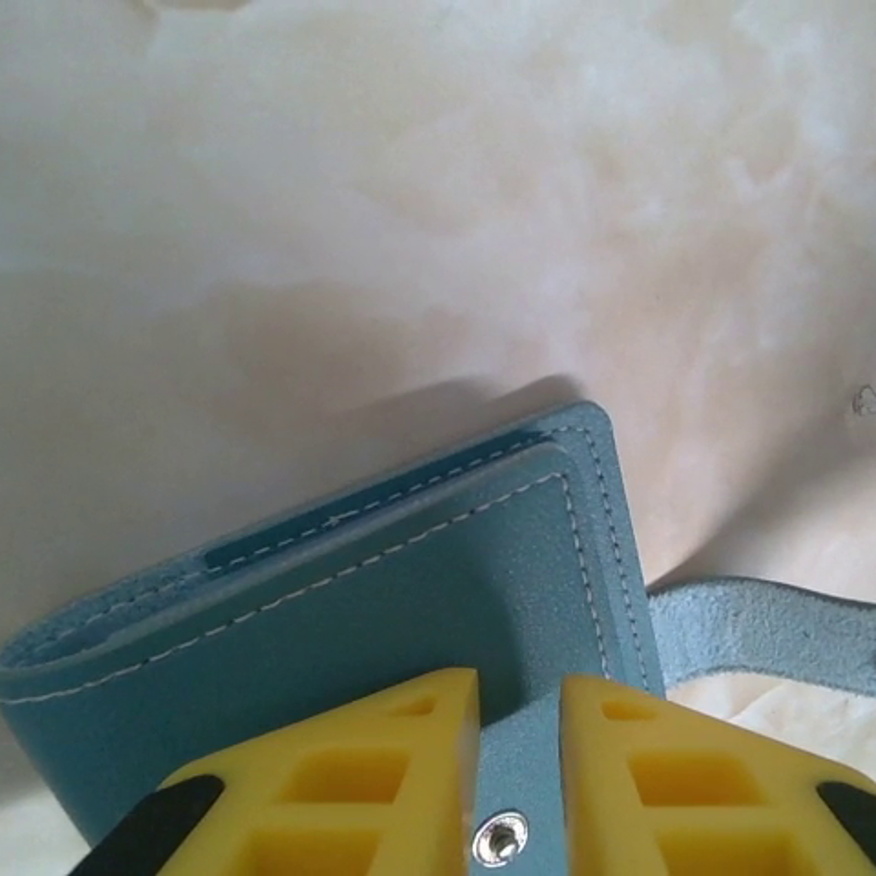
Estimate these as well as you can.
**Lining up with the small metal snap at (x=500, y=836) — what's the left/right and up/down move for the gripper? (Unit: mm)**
Left: 3 mm, down: 23 mm

